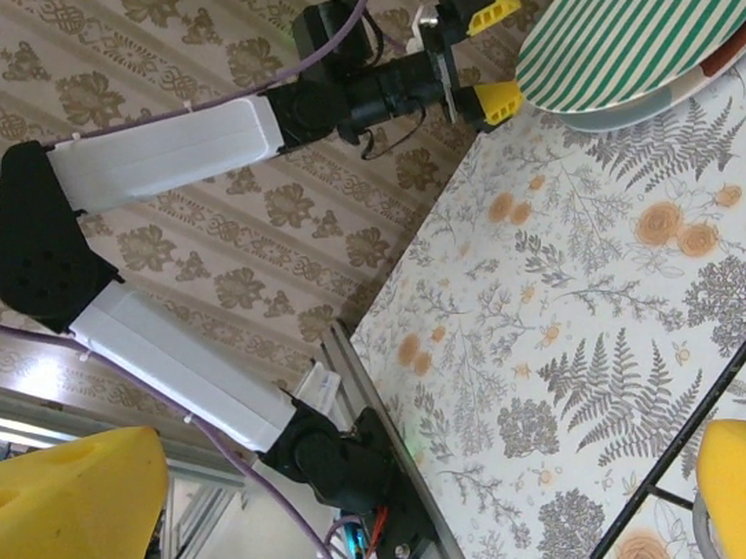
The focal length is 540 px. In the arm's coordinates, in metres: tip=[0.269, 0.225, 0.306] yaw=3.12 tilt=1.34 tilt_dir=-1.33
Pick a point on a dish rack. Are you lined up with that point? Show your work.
Dish rack: at (648, 486)
Going straight down, the gripper lands: below the picture
Error right in the picture ~ -0.051 m
Error up in the picture ~ 0.051 m
Picture right, in the arm's axes = (cos(yaw), sin(yaw)) = (cos(3.12), sin(3.12)) = (-1.000, 0.022)
Picture up, in the arm's axes = (-sin(yaw), cos(yaw)) = (-0.022, -1.000)
Move = error right * picture right + error up * picture up = -0.051 * (-1.000, 0.022) + 0.051 * (-0.022, -1.000) = (0.050, -0.052) m
Target = tip + move = (0.269, 0.225) + (0.050, -0.052) = (0.319, 0.173) m
Length of the move = sqrt(0.050**2 + (-0.052)**2) = 0.072 m
Lined up (within 0.02 m)? 0.072 >= 0.02, so no
